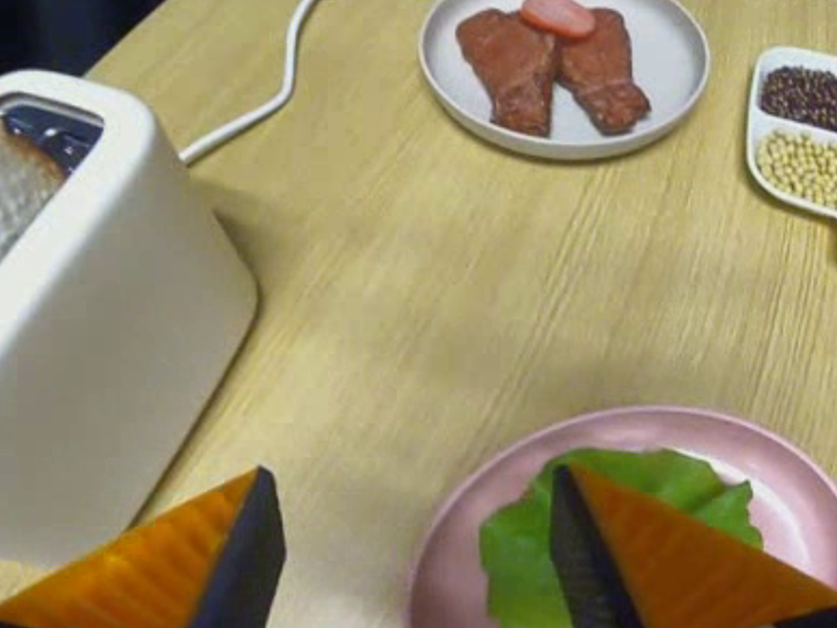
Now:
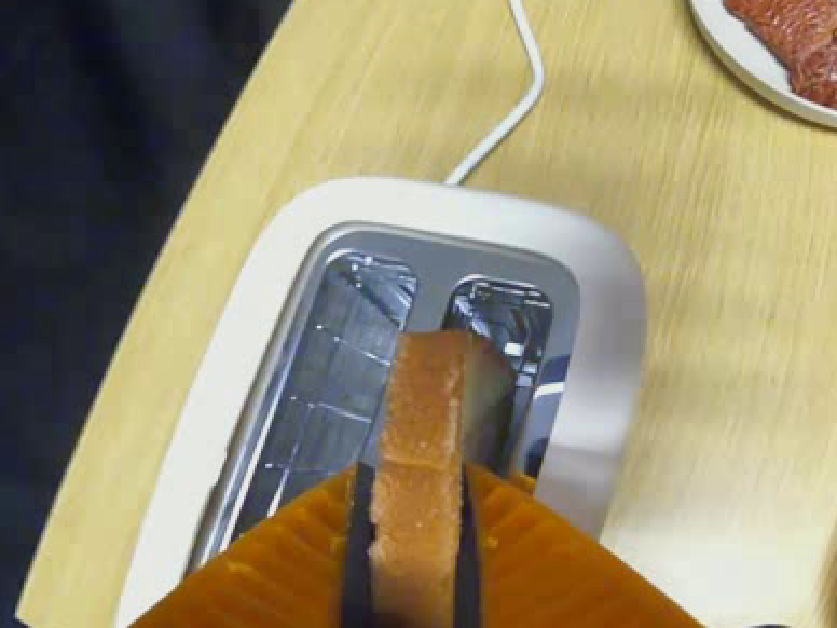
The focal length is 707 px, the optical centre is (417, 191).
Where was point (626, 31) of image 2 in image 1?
[376, 67]
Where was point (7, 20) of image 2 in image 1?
out of view
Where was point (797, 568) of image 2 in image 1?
[374, 556]
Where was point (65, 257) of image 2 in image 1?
out of view
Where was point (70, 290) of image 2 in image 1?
out of view
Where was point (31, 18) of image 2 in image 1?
out of view
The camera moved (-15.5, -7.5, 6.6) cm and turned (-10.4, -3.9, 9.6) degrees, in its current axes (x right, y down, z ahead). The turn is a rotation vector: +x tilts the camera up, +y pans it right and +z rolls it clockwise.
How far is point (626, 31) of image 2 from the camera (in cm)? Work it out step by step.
Match in image 1: (376, 67)
Lens distortion: too large to triangulate
Estimated depth ~ 42.2 cm
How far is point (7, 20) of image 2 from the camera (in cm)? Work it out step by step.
Match in image 1: out of view, so can't triangulate
Estimated depth ~ 61.0 cm
